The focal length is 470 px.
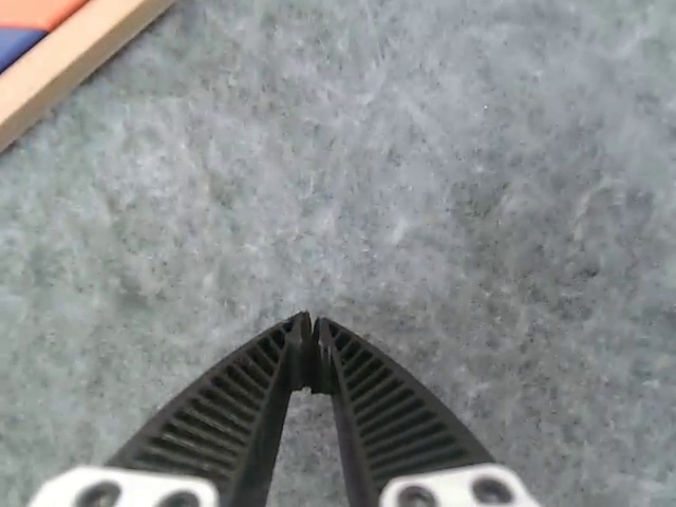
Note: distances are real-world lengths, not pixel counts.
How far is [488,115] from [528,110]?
1.3 cm

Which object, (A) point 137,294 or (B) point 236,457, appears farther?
(A) point 137,294

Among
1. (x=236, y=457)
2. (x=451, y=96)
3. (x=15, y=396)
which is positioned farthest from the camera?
(x=451, y=96)

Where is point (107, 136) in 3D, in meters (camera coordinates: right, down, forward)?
(-0.068, -0.033, 0.135)

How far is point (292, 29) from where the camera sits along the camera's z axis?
143 mm

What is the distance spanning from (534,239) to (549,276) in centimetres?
1.2

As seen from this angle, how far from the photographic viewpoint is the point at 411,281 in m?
0.141

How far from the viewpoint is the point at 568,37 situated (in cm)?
15.4

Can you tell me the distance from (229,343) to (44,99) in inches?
3.29

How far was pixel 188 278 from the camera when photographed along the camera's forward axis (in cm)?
13.4

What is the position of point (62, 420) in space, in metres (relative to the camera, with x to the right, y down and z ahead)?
(-0.076, 0.044, 0.127)

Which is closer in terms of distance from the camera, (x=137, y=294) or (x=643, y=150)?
(x=137, y=294)

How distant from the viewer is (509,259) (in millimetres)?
146

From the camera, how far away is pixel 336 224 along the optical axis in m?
0.140

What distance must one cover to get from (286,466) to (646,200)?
0.449ft

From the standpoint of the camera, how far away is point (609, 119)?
153mm

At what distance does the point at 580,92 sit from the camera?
0.153m

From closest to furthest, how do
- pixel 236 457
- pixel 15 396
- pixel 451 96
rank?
pixel 236 457
pixel 15 396
pixel 451 96

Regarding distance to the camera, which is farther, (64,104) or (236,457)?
(64,104)

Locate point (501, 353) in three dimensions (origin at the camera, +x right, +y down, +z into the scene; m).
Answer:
(0.046, 0.030, 0.143)

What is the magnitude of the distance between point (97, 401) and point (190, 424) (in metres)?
0.055

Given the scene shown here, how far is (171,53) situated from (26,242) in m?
0.066

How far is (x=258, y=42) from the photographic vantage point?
0.465ft
